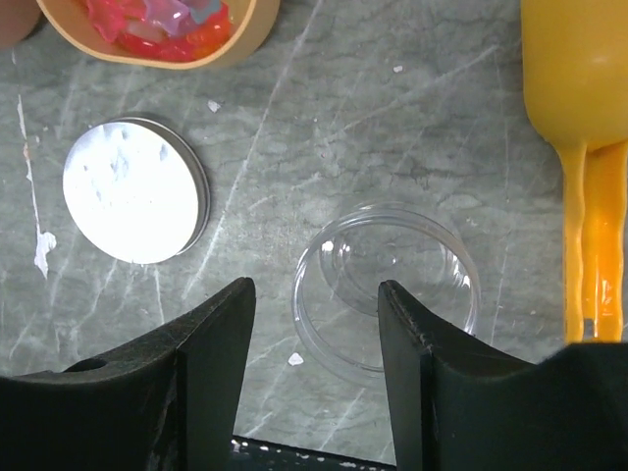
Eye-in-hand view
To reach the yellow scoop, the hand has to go right.
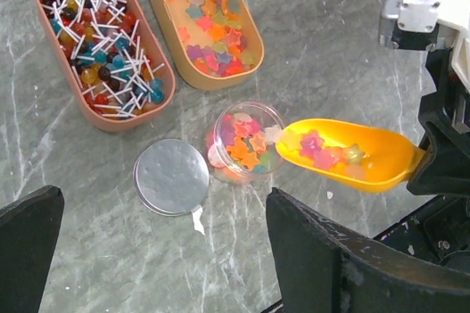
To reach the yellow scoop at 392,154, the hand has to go right.
